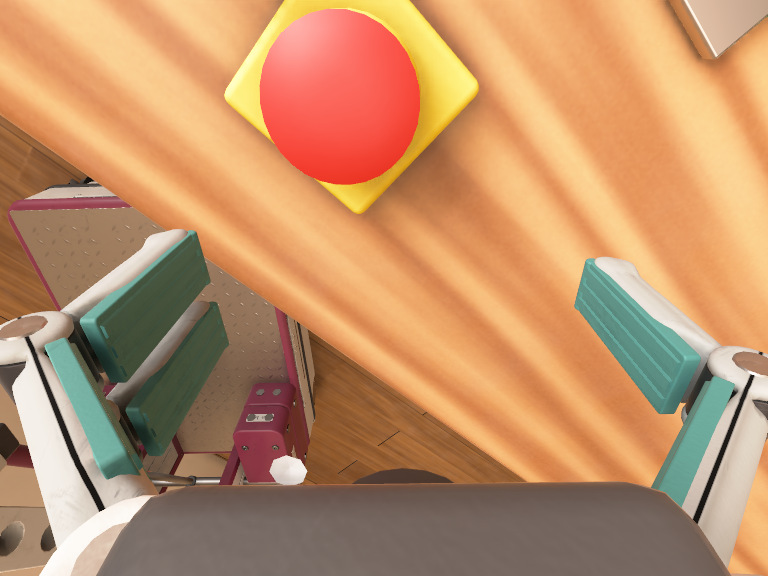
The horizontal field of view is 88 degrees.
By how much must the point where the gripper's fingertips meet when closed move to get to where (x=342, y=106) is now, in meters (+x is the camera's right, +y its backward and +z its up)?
(-0.019, -0.012, 0.065)

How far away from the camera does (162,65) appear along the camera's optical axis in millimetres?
206

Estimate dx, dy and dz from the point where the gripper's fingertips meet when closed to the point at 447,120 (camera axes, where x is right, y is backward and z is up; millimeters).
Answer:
(27, -62, 81)

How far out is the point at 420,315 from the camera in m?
0.285

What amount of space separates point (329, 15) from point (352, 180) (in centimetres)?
5.6

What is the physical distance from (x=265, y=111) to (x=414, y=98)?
56 mm

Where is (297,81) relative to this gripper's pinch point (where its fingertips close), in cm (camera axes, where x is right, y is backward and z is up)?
(-3.4, -0.9, 7.2)

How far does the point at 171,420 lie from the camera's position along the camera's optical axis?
108 mm

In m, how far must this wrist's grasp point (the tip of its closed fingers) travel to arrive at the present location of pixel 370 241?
0.127

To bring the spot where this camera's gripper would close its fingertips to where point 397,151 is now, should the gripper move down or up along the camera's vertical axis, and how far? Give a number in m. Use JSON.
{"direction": "up", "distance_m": 0.053}

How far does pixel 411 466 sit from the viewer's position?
160.6cm

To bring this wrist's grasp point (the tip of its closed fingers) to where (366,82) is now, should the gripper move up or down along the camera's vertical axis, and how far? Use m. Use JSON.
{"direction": "up", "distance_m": 0.072}

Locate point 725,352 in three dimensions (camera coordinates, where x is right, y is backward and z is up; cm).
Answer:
(7.3, -8.5, -1.4)

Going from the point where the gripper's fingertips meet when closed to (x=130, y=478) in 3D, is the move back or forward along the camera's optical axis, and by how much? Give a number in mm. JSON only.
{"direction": "back", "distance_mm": 77}

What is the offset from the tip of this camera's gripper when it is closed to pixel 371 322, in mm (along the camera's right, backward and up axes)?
(-13, -156, -25)

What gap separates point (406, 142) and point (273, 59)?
0.182 ft

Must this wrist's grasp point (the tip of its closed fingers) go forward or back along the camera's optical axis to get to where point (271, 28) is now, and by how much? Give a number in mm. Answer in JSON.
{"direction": "forward", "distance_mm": 43}

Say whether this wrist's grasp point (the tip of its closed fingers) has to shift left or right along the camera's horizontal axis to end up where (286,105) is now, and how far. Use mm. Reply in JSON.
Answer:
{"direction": "left", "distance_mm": 39}

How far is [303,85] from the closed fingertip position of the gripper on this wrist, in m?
0.079

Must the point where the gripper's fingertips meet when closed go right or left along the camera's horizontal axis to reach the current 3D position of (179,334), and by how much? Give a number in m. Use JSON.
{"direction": "left", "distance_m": 0.064}
